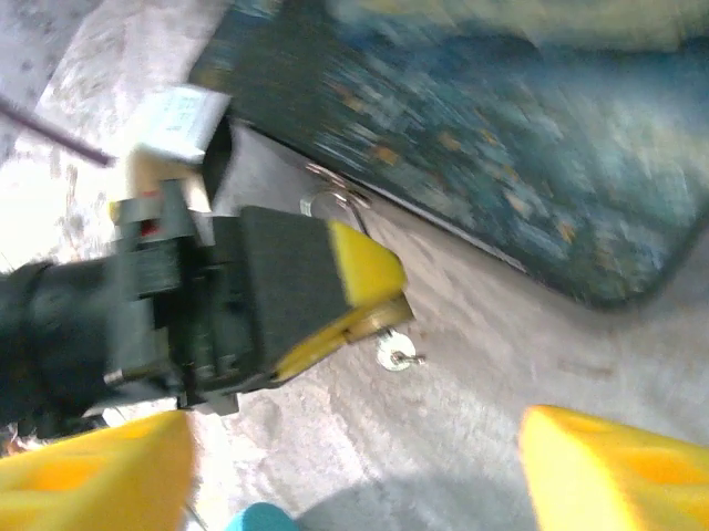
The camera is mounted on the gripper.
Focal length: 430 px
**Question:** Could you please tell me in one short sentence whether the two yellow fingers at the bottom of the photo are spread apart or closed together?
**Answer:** The two yellow fingers are spread apart.

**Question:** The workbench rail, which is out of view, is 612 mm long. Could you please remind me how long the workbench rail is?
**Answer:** 612 mm

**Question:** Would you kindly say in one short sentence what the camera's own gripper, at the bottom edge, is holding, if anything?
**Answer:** It does not appear to be holding anything.

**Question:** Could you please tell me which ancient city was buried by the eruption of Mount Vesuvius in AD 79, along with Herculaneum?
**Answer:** Pompeii

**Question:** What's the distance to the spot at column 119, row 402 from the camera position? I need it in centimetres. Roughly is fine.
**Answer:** About 15 centimeters

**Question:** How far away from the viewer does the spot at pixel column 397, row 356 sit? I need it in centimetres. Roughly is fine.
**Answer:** About 23 centimeters

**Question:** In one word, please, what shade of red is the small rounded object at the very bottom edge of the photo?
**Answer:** Teal

